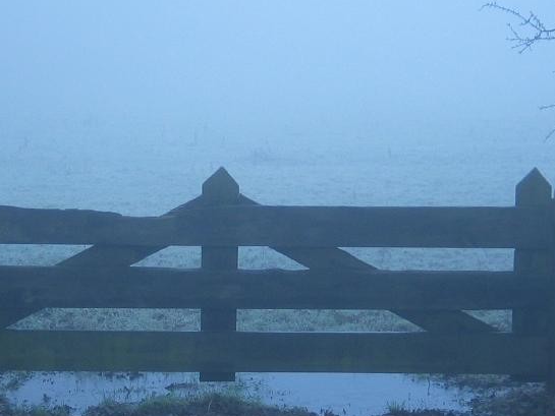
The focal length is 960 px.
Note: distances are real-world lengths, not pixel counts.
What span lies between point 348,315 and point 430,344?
3.67m

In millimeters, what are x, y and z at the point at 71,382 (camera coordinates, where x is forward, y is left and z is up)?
(8334, 1791, -1523)

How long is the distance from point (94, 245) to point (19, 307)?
71cm

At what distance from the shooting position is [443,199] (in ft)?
71.0

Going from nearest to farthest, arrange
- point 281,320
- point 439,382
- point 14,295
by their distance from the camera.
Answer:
point 14,295 → point 439,382 → point 281,320

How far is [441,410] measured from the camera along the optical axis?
291 inches

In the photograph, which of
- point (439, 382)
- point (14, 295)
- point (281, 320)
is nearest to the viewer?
point (14, 295)

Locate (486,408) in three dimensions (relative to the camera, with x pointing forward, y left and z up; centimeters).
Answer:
(753, -158, -152)

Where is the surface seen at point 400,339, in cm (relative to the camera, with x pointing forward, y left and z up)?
(706, -88, -94)

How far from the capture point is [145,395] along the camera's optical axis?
313 inches

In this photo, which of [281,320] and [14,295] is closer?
[14,295]

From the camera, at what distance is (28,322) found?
395 inches

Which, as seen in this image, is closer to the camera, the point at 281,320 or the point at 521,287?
the point at 521,287

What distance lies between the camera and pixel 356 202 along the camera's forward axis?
2084 cm

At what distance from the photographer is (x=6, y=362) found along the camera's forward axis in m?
6.91

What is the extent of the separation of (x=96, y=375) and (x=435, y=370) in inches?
126

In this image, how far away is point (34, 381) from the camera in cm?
826

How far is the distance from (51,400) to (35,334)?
3.44 ft

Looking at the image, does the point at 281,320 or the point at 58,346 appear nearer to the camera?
the point at 58,346

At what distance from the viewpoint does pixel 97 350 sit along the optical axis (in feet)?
22.8

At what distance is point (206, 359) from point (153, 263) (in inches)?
278

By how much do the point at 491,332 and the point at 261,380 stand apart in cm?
236

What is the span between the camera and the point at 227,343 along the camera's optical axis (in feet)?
22.8
